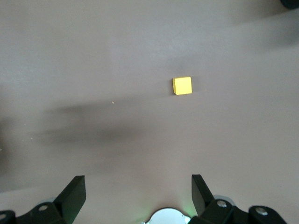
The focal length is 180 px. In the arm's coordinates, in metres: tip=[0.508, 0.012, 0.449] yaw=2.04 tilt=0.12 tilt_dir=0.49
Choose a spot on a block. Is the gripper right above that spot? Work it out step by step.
Block: pixel (182, 85)
Spot straight below the gripper: (145, 99)
Gap right in the image ≈ 0.112 m
Gap up in the image ≈ 0.048 m
Image right, in the arm's axes = (cos(yaw), sin(yaw)) = (cos(2.04), sin(2.04)) = (-0.452, 0.892)
Image up, in the arm's axes = (-sin(yaw), cos(yaw)) = (-0.892, -0.452)
Move = gap right × image right + gap up × image up = 0.112 × (-0.452, 0.892) + 0.048 × (-0.892, -0.452) = (-0.093, 0.078) m
New position = tip + move = (0.508, 0.012) + (-0.093, 0.078) = (0.415, 0.090) m
Length of the move = √((-0.093)² + 0.078²) = 0.121 m
Lined up (within 0.02 m)? 0.121 ≥ 0.02, so no
